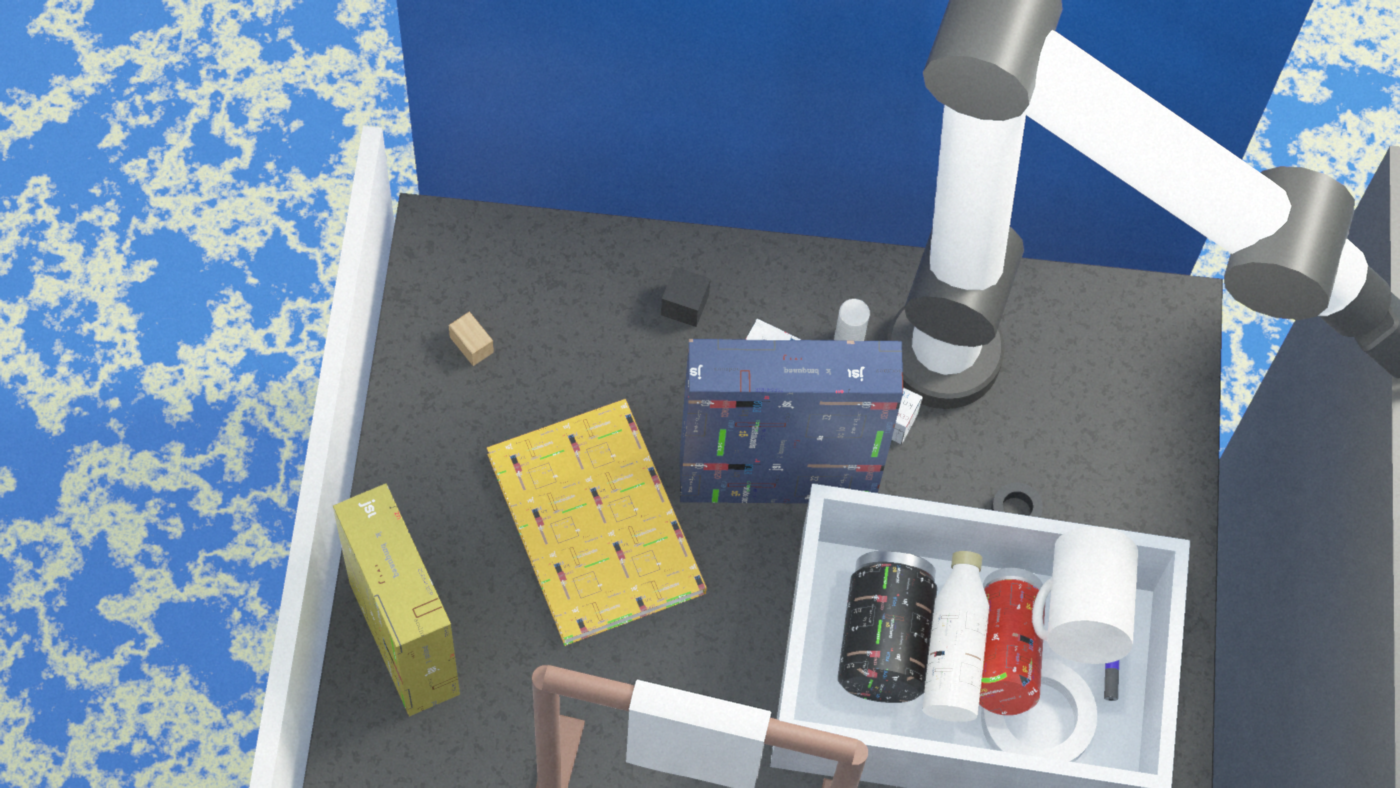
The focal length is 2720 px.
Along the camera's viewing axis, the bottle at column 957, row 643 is 2.65 meters out.
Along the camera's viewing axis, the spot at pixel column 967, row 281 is 2.68 meters out.
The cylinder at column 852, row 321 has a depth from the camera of 2.86 meters.
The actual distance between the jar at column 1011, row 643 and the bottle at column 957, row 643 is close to 0.07 meters.
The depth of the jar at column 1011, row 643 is 2.69 meters.
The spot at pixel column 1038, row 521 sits 2.72 meters from the camera.
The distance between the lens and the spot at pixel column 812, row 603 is 2.80 meters.
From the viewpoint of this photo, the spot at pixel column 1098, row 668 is 2.78 meters away.
